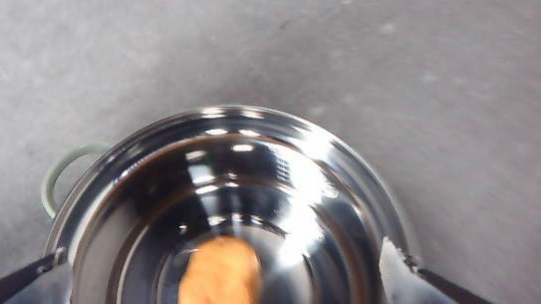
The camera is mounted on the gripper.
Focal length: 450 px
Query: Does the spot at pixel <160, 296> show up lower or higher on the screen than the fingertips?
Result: In the 2D image, the spot at pixel <160, 296> appears lower than the fingertips.
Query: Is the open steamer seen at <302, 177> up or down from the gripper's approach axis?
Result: Shift down.
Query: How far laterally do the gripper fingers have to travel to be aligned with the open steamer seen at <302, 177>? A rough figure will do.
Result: Probably 0.05 m to the right.
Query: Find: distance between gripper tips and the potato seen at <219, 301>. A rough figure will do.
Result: approx 0.18 m
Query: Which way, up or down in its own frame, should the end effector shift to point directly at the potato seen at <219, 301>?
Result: Move down.
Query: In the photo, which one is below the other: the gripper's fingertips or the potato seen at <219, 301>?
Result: The potato seen at <219, 301> appears below the gripper's fingertips in the photo.
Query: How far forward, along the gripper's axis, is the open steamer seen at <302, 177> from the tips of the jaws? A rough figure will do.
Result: Around 0.19 m to go.
